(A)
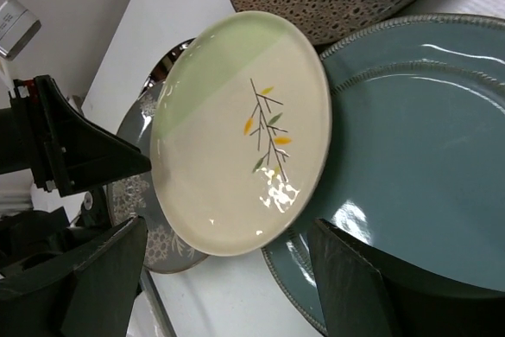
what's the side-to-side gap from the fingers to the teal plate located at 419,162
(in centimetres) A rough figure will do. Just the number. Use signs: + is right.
12
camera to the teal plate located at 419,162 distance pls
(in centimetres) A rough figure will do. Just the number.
22
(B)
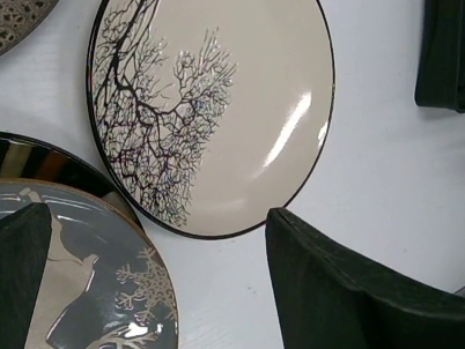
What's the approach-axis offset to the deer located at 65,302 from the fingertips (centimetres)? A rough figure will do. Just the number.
2
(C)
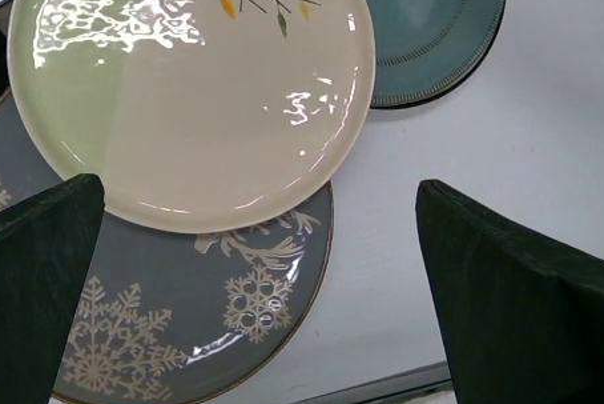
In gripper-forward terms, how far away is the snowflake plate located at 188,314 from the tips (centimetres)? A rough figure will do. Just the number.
3
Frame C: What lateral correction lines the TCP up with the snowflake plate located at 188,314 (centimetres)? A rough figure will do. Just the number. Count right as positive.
-4
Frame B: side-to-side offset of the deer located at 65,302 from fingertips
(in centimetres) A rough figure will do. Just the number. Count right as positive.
-6
